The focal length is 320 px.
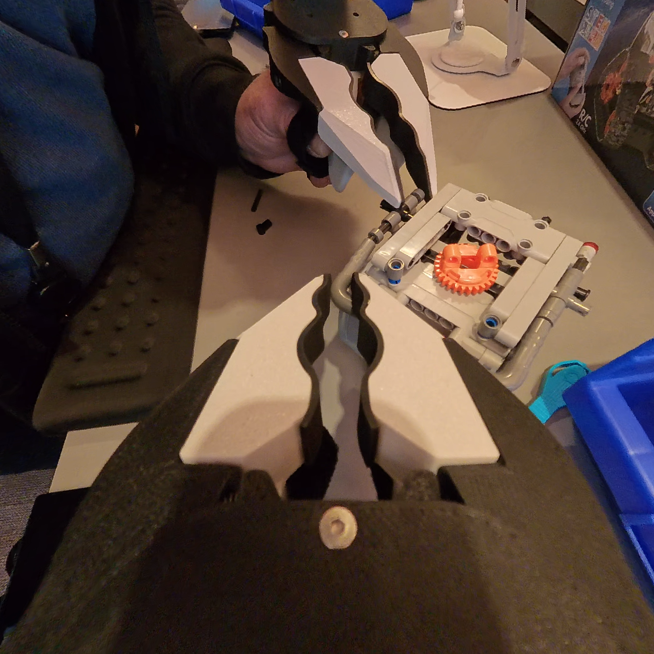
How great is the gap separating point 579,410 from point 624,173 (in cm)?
27.2

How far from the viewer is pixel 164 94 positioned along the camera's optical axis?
0.30 m

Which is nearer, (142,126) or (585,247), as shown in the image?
(585,247)

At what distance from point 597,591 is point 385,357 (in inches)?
2.19

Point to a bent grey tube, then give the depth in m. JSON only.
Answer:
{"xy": [342, 287], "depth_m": 0.146}

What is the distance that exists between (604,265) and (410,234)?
22.1 cm

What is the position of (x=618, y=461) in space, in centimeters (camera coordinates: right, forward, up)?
(14.4, 15.5, -6.5)

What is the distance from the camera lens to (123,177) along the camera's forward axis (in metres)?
0.30

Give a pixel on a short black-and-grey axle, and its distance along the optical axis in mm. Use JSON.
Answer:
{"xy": [404, 209], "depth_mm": 164}

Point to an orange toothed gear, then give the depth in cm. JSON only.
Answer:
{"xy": [466, 271], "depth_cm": 14.3}

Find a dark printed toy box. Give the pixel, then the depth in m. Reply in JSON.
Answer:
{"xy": [653, 91], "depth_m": 0.247}

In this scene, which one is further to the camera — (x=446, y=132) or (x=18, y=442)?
(x=446, y=132)

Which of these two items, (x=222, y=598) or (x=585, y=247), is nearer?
(x=222, y=598)

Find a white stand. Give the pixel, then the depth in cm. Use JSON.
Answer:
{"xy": [492, 66], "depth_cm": 41.1}

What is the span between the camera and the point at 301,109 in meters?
0.19

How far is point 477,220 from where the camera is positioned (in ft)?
0.51

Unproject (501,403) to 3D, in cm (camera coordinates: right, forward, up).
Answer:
(4.1, 7.4, -1.7)

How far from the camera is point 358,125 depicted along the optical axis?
160 mm

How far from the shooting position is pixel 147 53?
287 millimetres

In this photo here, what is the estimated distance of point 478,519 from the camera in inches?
2.04

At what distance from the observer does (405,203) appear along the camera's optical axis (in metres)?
0.16

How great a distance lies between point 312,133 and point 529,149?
28.7 centimetres
